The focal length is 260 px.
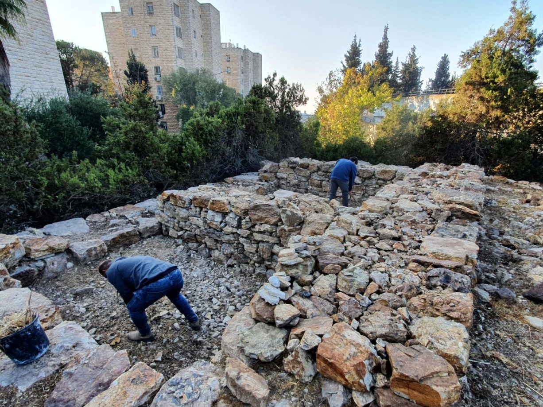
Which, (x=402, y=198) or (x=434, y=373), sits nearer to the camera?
(x=434, y=373)

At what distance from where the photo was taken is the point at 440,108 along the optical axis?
10359 millimetres

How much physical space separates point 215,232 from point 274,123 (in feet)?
18.5

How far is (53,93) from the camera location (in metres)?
12.1

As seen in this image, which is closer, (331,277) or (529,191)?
(331,277)

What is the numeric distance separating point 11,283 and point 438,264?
4.46m

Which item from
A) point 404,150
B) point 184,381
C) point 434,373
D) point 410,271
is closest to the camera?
point 434,373

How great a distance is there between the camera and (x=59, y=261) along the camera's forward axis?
152 inches

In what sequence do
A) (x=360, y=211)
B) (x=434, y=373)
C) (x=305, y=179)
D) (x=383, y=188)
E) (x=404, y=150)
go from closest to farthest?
(x=434, y=373) < (x=360, y=211) < (x=383, y=188) < (x=305, y=179) < (x=404, y=150)

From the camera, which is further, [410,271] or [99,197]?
[99,197]

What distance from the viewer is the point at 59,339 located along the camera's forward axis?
2.21 meters

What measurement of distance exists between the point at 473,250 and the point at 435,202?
1.51 m

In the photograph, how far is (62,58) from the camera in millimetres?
20047

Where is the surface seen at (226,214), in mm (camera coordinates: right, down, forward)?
(-734, 172, 4273)

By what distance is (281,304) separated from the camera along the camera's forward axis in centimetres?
202

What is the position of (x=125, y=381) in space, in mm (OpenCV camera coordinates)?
(-927, 1134, 1681)

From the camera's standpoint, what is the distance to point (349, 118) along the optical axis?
656 inches

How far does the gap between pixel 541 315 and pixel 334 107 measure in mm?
16881

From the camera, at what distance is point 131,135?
6445 millimetres

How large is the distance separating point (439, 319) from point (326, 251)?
3.64 feet

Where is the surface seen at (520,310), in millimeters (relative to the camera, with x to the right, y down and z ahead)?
(2037, 873, 2162)

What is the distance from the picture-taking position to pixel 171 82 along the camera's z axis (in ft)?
73.7

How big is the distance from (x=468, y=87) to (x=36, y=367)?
1235cm
